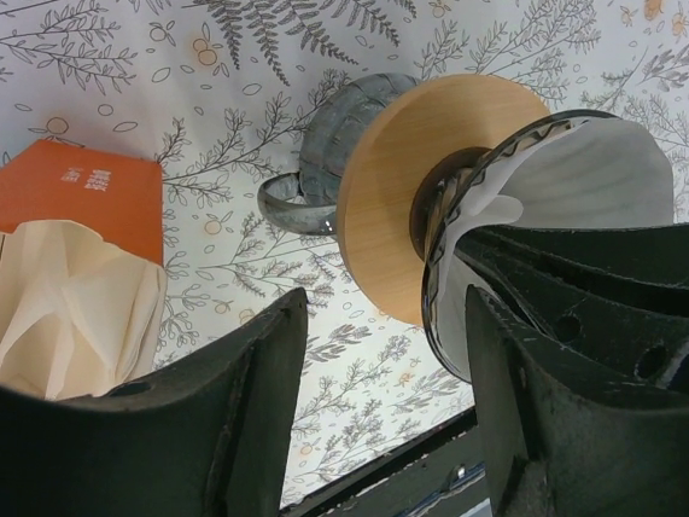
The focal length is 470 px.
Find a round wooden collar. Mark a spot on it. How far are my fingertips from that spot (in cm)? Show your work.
Where the fingertips would meet: pixel (384, 300), depth ~ 14.9 cm
Round wooden collar: pixel (449, 115), depth ~ 20.1 cm
Forward = object depth - fingertip depth = 20.1 - 14.9 = 5.2 cm
Right of the fingertips ~ 2.7 cm
Down from the fingertips ~ -7.2 cm
Distance = sqrt(forward**2 + right**2 + down**2) = sqrt(5.2**2 + 2.7**2 + (-7.2)**2) = 9.3 cm
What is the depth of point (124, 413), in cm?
4.7
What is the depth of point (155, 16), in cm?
22.6
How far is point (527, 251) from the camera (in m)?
0.151
